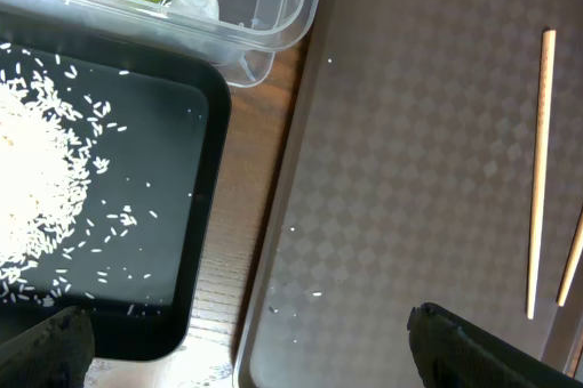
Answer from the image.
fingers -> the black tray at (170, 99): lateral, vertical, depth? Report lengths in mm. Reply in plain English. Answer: To get to the black tray at (170, 99): 52 millimetres left, 19 millimetres up and 180 millimetres forward.
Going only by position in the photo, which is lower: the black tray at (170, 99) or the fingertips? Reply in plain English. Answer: In the photo, the fingertips appear lower than the black tray at (170, 99).
